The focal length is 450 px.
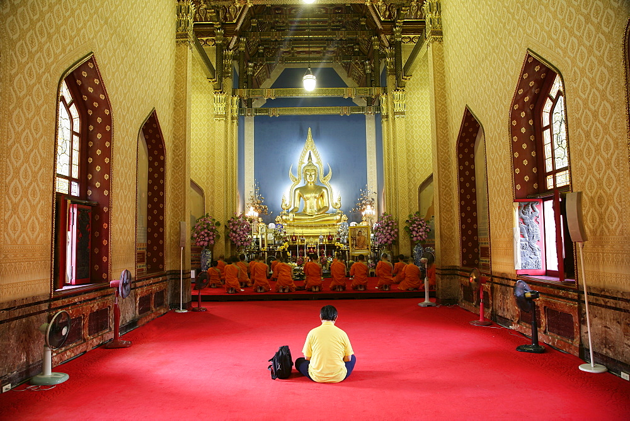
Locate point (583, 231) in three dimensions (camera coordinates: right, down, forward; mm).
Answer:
(2655, 209, 4488)

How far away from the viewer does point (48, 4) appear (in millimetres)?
4680

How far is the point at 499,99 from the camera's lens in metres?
6.63

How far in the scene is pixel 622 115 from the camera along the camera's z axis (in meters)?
4.09

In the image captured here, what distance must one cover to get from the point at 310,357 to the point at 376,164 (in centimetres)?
1514

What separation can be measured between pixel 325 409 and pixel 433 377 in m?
1.34

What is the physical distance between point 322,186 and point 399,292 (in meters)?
8.83

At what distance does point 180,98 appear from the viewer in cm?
923

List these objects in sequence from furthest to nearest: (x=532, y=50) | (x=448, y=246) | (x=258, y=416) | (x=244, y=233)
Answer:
(x=244, y=233), (x=448, y=246), (x=532, y=50), (x=258, y=416)

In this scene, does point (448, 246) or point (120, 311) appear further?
point (448, 246)

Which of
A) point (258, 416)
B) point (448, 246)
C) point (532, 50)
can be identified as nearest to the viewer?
point (258, 416)

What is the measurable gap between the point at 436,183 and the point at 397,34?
6749mm

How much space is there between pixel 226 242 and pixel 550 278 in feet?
34.3

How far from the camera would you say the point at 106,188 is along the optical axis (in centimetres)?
621

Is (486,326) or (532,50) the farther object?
(486,326)

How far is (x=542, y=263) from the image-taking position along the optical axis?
241 inches

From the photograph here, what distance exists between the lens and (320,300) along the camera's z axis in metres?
10.3

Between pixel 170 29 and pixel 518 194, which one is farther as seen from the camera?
pixel 170 29

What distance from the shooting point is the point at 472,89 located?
7.79 metres

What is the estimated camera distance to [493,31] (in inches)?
265

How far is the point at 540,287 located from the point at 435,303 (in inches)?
137

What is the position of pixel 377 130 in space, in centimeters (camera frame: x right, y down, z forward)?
(251, -319, 1819)

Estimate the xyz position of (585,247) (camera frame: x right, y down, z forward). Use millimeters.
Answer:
(2838, 387, 4766)
